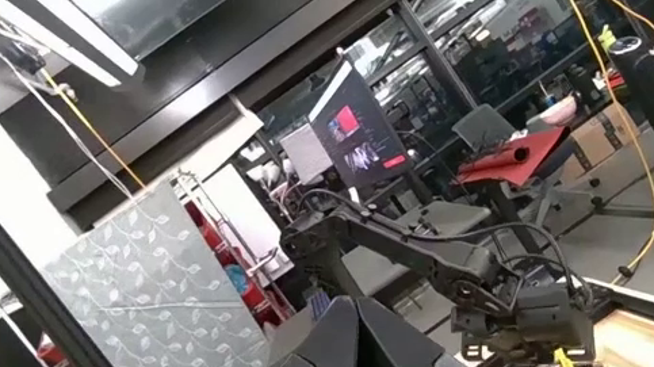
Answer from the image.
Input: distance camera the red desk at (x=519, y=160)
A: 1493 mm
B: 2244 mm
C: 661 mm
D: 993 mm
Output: B
